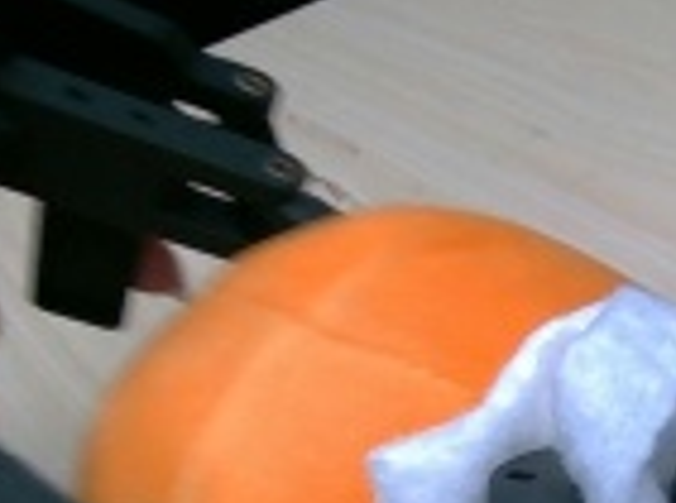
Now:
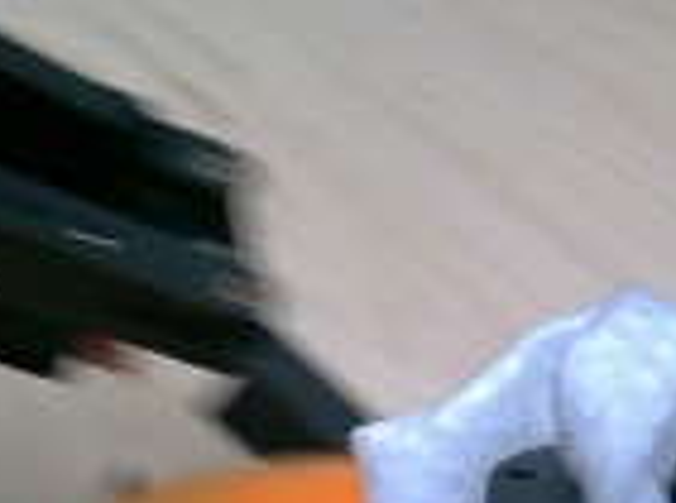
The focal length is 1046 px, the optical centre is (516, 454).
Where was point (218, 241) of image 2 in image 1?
moved
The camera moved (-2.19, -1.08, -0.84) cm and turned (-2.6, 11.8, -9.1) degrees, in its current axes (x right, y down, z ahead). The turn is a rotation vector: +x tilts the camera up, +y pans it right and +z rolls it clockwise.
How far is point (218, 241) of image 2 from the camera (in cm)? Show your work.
In image 1: it moved, so can't triangulate
Depth ≈ 16.8 cm
